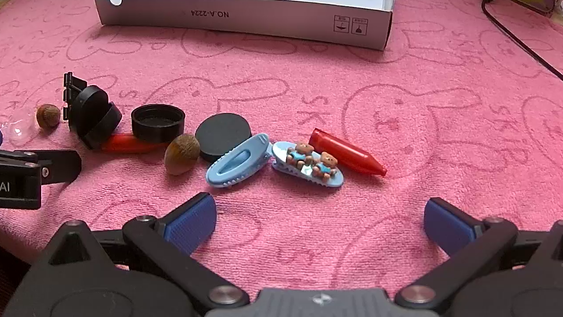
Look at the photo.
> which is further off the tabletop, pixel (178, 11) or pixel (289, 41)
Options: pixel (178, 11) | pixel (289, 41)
pixel (178, 11)
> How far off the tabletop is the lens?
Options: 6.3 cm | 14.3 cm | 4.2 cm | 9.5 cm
14.3 cm
